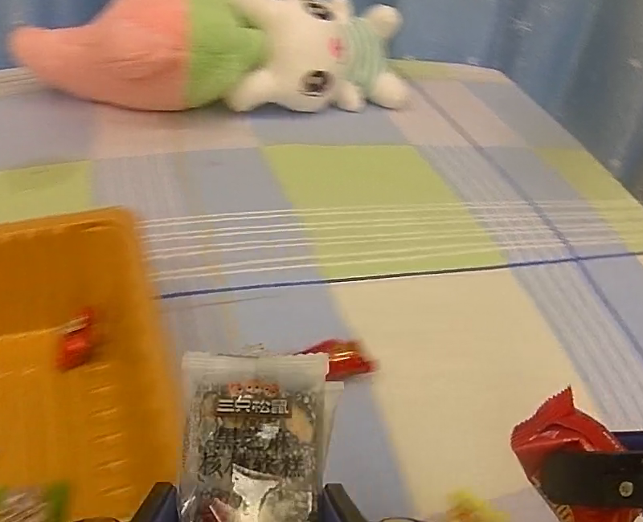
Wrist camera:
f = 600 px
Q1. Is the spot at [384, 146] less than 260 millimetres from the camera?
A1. No.

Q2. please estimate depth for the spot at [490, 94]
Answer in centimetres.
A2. 72.8 centimetres.

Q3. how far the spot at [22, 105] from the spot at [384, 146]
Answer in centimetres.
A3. 37.1 centimetres.

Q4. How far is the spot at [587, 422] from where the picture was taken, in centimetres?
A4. 20.8 centimetres.

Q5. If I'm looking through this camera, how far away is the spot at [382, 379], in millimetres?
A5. 350 millimetres.

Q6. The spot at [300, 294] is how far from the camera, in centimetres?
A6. 39.4 centimetres.

